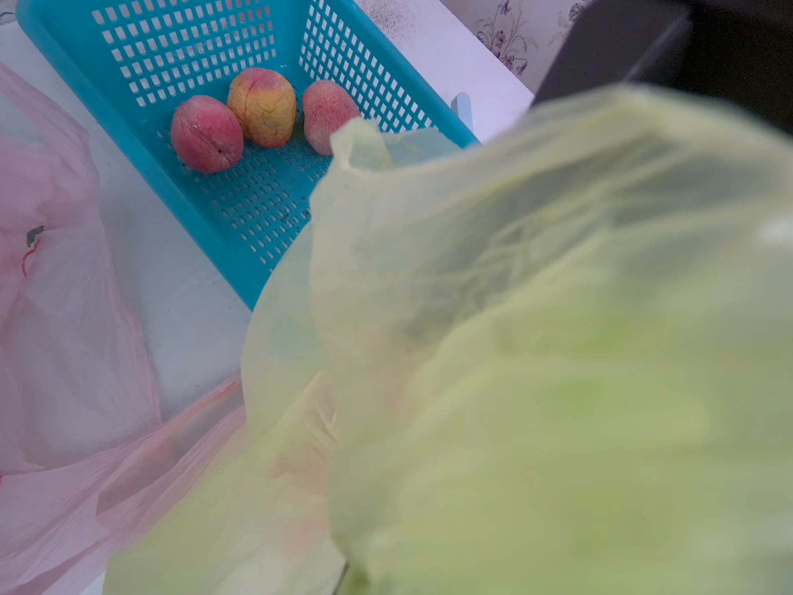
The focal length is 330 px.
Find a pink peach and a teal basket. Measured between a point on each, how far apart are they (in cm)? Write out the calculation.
Pink peach: at (204, 127), depth: about 30.0 cm
Teal basket: at (141, 54), depth: about 31.1 cm
Gap in the image plane: about 9.5 cm
Depth gap = 31.1 - 30.0 = 1.1 cm
Distance = sqrt(gap in the image plane^2 + depth gap^2) = sqrt(9.5^2 + 1.1^2) = 9.6 cm
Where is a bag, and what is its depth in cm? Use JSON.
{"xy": [56, 469], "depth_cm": 24.0}
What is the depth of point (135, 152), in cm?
22.9
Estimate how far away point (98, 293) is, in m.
0.283
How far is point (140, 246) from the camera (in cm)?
30.7
